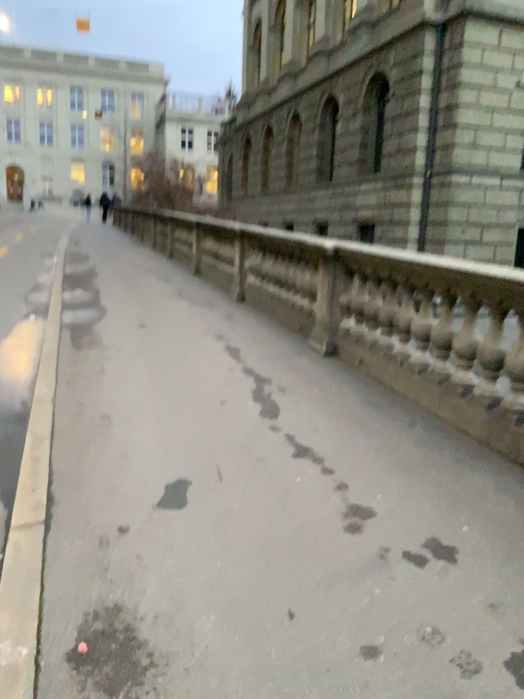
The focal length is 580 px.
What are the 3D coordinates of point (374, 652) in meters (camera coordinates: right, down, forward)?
(0.38, 1.03, 1.93)

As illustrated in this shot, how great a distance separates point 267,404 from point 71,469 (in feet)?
4.84

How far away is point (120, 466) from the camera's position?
328 centimetres

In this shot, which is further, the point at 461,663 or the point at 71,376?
the point at 71,376

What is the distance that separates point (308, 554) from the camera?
8.28ft

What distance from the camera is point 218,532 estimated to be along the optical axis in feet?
8.80

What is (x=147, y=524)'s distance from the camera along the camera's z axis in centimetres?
272

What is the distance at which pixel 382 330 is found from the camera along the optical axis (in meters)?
4.80

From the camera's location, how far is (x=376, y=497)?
3.00m

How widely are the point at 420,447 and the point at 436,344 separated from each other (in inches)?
35.5

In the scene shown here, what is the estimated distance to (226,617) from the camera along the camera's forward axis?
2.15m

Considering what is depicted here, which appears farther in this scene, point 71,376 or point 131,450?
point 71,376

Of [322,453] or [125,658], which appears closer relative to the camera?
[125,658]

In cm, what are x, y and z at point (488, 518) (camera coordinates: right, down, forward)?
(110, 85, 280)

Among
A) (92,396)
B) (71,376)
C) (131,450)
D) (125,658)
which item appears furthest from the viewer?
(71,376)

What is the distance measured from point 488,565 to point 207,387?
2.45 metres

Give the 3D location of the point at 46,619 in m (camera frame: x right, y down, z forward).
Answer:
(-0.76, 0.99, 2.07)

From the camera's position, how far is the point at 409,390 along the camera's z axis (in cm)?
432

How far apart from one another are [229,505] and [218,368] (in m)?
1.94

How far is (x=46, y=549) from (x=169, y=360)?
2.45m

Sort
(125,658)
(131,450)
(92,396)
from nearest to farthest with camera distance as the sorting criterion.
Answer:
(125,658), (131,450), (92,396)

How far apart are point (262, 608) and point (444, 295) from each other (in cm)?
266

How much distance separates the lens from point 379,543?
260cm
